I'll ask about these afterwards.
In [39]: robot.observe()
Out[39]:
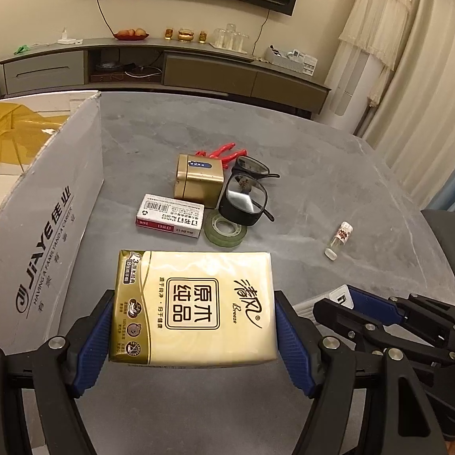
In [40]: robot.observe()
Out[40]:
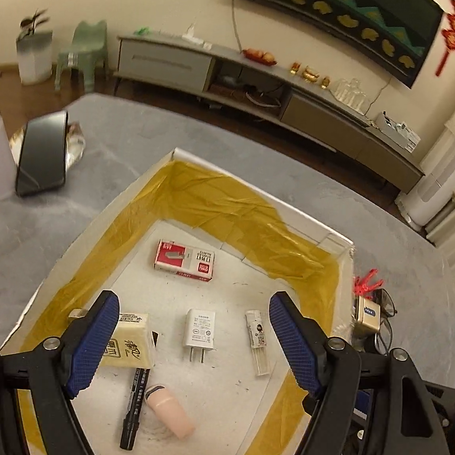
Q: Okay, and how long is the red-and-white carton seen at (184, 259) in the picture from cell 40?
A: 7.1cm
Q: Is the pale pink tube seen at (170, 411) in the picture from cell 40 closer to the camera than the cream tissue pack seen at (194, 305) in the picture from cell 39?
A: no
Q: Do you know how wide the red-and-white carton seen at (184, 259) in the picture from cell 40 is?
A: 3.7cm
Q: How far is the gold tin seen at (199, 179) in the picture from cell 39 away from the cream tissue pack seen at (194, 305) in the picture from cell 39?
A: 17.7cm
